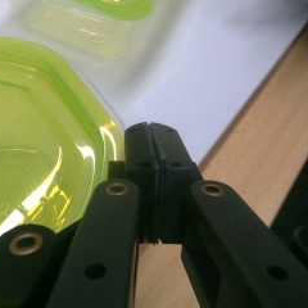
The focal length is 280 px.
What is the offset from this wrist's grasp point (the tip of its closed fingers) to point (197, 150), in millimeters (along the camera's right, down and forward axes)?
(27, -4, 69)

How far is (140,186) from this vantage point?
0.286ft

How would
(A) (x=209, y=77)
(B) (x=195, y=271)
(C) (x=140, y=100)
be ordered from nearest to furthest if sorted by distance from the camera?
(B) (x=195, y=271), (C) (x=140, y=100), (A) (x=209, y=77)

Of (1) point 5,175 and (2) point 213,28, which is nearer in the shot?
(1) point 5,175

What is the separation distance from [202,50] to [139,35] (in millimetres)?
52

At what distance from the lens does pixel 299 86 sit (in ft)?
0.848

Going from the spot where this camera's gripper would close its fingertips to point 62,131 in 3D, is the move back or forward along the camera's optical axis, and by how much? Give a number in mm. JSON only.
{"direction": "forward", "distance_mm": 49}

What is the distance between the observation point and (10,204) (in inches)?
5.11

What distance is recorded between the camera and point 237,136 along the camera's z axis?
21.4cm

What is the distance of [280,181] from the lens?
0.206 metres

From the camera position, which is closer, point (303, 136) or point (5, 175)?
point (5, 175)

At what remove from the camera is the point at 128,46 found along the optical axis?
0.211 metres

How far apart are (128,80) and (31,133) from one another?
0.254 feet

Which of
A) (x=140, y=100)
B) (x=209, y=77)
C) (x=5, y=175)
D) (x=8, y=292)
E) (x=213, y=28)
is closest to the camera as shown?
(x=8, y=292)

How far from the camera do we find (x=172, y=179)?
8.7 cm

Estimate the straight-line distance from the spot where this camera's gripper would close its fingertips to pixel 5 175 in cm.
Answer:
8.2

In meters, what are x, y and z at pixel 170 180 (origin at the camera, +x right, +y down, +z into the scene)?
(0.005, 0.008, 0.087)

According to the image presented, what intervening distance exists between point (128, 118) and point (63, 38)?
0.082 meters

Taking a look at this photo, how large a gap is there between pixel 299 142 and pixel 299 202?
0.079 m

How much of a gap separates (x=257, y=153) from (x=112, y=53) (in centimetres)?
13.0

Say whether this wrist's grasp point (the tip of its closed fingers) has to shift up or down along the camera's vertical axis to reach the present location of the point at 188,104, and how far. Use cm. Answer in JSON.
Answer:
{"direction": "up", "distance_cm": 3.7}

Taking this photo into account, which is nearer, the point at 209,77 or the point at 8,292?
the point at 8,292

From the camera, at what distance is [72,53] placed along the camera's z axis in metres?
0.195

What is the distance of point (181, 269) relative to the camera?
0.487ft

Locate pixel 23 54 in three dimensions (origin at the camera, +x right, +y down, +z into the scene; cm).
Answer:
(-8.5, -6.5, 17.3)

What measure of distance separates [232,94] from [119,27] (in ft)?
0.334

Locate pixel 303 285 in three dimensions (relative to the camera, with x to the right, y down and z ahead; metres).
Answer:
(0.026, 0.023, 0.050)
